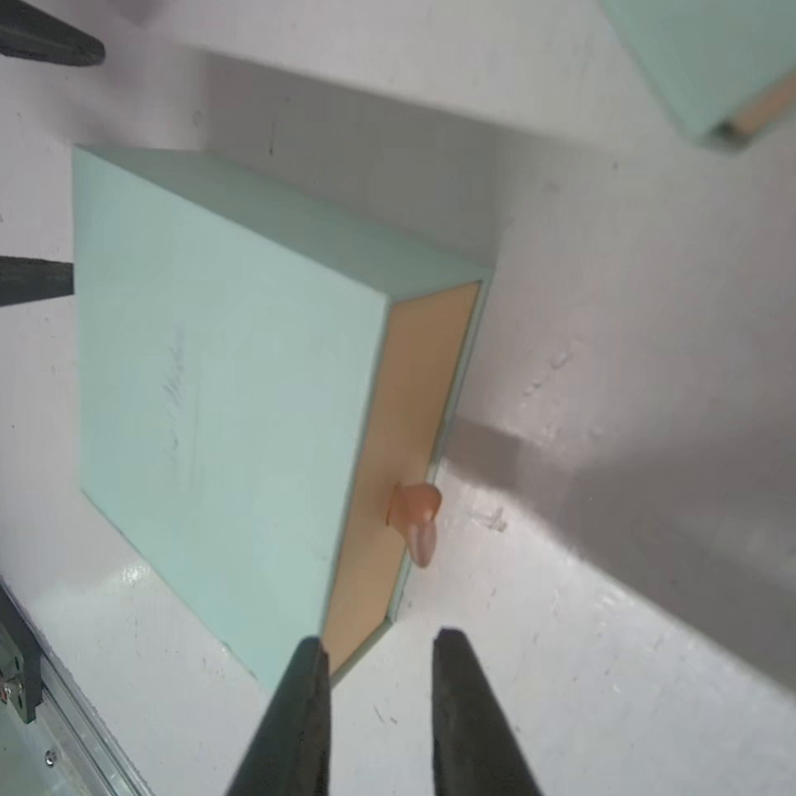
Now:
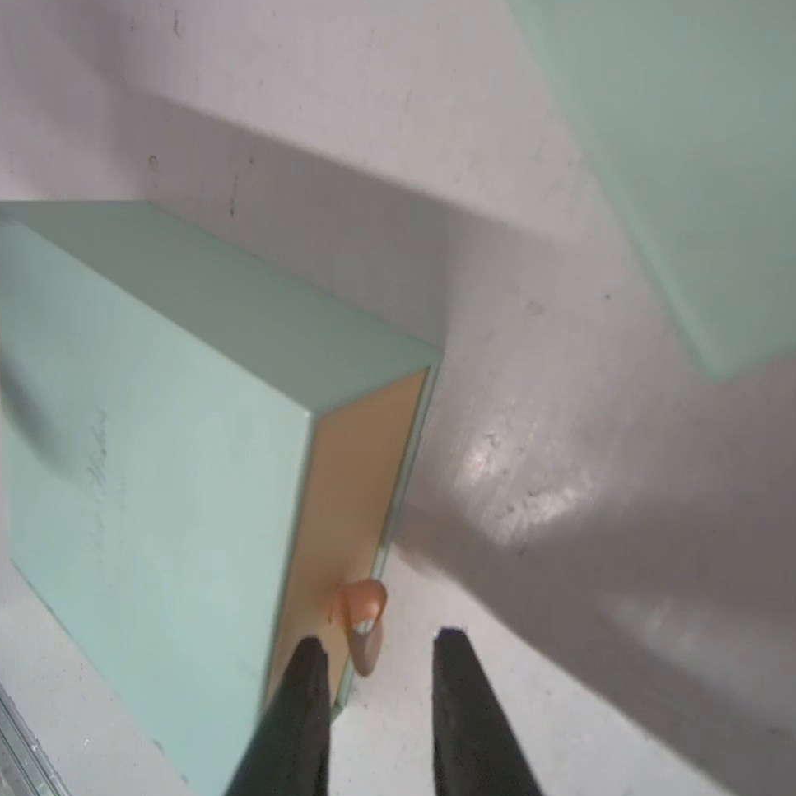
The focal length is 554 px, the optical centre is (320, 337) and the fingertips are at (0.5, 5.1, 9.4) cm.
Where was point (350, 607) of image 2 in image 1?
[408, 507]
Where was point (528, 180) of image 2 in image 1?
[543, 73]
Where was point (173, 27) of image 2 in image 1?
out of view
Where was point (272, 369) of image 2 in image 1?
[345, 262]
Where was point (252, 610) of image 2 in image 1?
[327, 492]
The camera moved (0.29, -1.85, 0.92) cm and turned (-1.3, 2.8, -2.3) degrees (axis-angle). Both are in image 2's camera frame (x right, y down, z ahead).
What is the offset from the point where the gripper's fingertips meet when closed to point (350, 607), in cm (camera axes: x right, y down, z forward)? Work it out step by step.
Same point in image 1: (408, 507)
Lens distortion: small
With the camera's turn undone = (408, 507) rotated by (1.3, -2.8, 2.3) degrees = (373, 495)
Parallax in y = 495 - 607 = -112 px
Pixels from centre = 495 - 337 = 158 px
Depth = (focal length * move down - pixels from centre * move ahead) / parallax = (554 * (-1.85) - 158 * 0.92) / (-112) = (-1024.9 - 145.36) / (-112) = -1170.26 / (-112) = 10.4 cm
Right of the camera ≈ 0.6 cm
Down from the camera ≈ 4.7 cm
Offset = (right, down, depth) - fingertips = (0.6, 4.7, 10.4) - (0.5, 5.1, 9.4) = (0.1, -0.4, 1.0) cm
Is that point where the fingertips would close? maybe
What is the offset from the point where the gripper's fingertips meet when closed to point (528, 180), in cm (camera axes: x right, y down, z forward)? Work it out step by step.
Same point in image 1: (543, 73)
Lens distortion: small, but non-square pixels can throw off triangulation
Estimated depth ≈ 7.9 cm
Right of the camera = (x - centre x) * depth / focal length = (528 - 320) * 7.9 / 554 = 3.0 cm
Down from the camera = (y - centre y) * depth / focal length = (180 - 337) * 7.9 / 554 = -2.2 cm
Offset = (right, down, depth) - fingertips = (3.0, -2.2, 7.9) - (0.5, 5.1, 9.4) = (2.5, -7.3, -1.5) cm
Is that point where the fingertips would close? no
